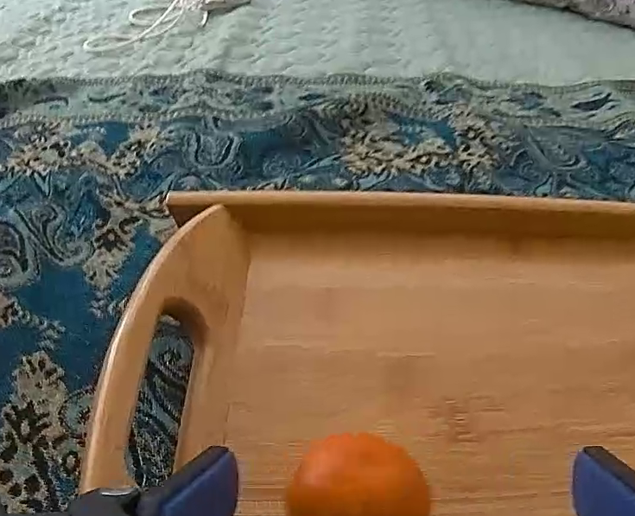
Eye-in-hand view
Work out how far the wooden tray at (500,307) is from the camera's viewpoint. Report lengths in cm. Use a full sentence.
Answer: The camera sees the wooden tray at (500,307) at a depth of 26.5 cm.
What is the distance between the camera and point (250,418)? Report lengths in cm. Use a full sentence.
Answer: Seen from the camera, point (250,418) lies at a depth of 22.0 cm.
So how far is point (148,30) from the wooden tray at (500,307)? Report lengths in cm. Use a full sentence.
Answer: The distance separating point (148,30) and the wooden tray at (500,307) is roughly 51.4 cm.
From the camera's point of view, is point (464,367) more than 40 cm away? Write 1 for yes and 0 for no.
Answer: 0
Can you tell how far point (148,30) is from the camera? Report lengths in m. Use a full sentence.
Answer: In this image, the depth of point (148,30) is roughly 0.628 m.
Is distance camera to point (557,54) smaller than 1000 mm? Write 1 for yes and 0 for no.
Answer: 1
